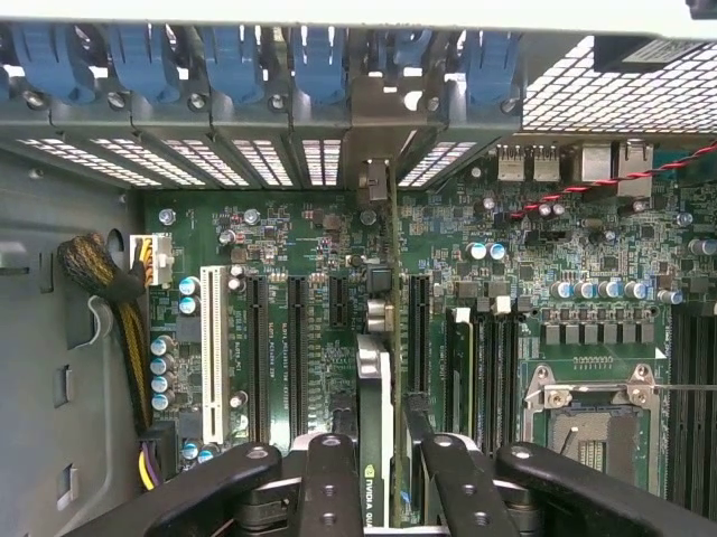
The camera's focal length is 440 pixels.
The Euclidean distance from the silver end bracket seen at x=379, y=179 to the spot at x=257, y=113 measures 5.7 cm.
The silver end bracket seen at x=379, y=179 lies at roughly 15.9 cm from the camera.
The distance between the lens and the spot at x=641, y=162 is 20.3 cm.
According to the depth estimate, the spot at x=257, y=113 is 11.4 cm from the camera.
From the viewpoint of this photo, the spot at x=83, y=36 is 10.3 cm away.
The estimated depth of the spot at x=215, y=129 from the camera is 11.7 cm.
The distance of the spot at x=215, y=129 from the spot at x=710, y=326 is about 26.5 cm.
